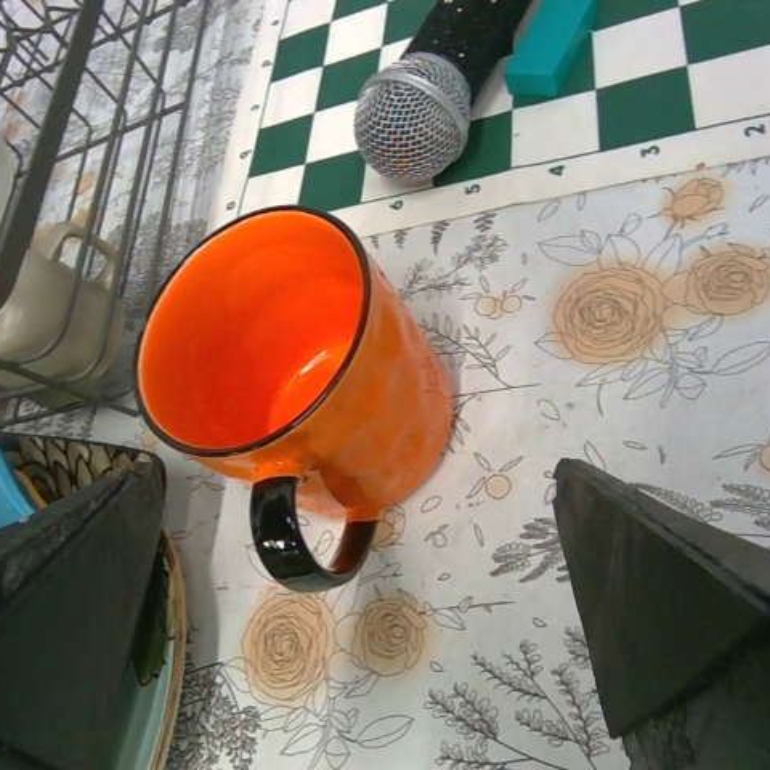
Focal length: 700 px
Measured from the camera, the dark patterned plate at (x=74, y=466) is 0.298 metres away.
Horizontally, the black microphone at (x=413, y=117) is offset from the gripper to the right.
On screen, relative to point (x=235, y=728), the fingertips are higher.
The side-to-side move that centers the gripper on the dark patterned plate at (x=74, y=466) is 0.122 metres left.
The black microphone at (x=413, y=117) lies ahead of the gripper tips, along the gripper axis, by 0.189 metres.
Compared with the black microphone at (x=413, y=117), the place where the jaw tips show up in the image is lower.
